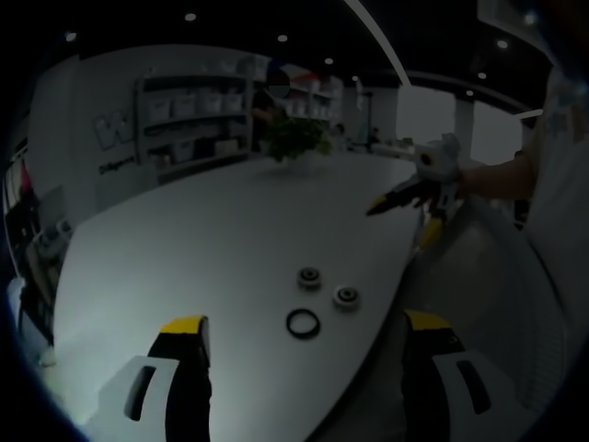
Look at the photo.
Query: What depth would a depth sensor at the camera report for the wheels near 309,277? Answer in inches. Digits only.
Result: 12.0
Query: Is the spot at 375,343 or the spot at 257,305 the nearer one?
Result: spot at 375,343
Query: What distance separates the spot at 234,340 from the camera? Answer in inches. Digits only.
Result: 8.6
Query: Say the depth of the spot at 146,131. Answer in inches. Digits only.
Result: 63.6
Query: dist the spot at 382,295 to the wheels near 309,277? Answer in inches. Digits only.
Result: 4.9
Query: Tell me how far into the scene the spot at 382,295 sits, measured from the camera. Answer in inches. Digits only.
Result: 11.4
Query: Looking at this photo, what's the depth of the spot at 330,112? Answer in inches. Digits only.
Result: 152.7
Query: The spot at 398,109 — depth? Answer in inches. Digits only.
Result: 156.0
